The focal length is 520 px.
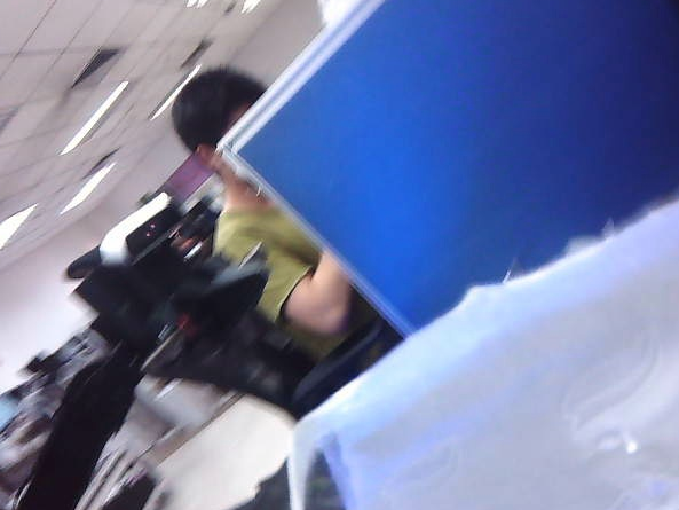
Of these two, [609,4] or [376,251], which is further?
[376,251]

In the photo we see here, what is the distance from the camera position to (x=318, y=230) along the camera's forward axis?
27.42 inches

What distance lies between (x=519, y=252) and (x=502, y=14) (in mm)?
290

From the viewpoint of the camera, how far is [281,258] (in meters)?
1.107

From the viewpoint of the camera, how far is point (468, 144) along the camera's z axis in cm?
63.5

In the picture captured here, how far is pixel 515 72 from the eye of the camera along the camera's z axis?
23.62 inches

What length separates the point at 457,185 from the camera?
65.5 centimetres

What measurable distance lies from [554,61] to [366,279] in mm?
353

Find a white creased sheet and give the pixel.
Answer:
(533, 418)

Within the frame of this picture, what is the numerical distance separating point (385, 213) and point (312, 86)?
0.598 ft

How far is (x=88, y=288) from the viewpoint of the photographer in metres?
0.476

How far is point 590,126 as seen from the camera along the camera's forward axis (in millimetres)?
616

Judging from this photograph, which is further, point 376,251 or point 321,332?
point 321,332

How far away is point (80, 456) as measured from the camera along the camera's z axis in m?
0.506

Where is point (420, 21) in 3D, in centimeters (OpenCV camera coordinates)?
(9.2, -26.3, 58.7)

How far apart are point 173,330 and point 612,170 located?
0.537 m

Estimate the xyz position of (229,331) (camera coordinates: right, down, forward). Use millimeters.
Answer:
(-94, 66, 448)

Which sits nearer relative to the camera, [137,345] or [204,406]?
[137,345]
